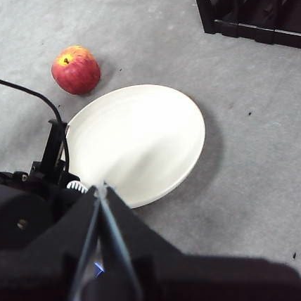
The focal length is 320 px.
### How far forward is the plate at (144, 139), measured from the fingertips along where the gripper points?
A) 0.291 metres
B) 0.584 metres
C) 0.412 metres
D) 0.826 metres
A)

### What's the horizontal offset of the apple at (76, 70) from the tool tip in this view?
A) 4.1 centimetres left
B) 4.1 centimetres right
A)

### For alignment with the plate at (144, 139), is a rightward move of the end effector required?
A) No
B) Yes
B)

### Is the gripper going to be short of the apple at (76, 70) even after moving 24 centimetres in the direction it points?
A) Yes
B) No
A)

